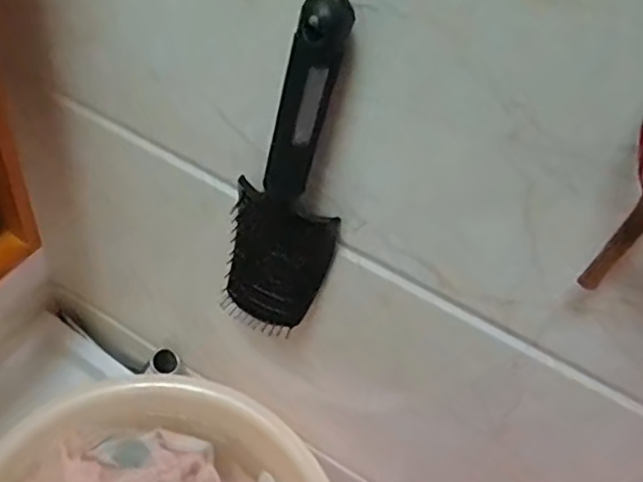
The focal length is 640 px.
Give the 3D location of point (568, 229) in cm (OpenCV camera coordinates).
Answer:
(12.4, -0.5, 35.0)

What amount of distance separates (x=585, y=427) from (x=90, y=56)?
421mm

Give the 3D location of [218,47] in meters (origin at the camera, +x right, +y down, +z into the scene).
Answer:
(-0.062, -0.113, 0.383)

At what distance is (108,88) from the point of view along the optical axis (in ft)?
1.510

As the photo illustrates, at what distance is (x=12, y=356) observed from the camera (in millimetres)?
720

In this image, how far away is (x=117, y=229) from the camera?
583mm

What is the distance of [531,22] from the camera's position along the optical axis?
0.297 meters

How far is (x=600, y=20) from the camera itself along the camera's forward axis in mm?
286

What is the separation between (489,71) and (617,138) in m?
0.063

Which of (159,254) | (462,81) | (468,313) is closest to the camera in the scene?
(462,81)

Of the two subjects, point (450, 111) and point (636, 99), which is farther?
point (450, 111)

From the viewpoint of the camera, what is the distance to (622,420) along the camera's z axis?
42.1cm

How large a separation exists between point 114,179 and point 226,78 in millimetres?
189

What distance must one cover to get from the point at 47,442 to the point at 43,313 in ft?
0.658

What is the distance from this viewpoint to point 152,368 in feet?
2.159

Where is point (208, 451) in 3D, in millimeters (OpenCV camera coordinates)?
(-111, 208, 613)

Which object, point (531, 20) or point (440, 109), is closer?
point (531, 20)

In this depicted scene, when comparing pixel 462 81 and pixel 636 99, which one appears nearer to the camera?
pixel 636 99

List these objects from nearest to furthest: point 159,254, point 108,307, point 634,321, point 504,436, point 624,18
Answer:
point 624,18, point 634,321, point 504,436, point 159,254, point 108,307

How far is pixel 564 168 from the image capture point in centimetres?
33.1

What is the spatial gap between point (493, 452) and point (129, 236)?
36.3 centimetres

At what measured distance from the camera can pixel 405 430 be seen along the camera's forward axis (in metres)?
0.563

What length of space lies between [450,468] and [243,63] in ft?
1.265
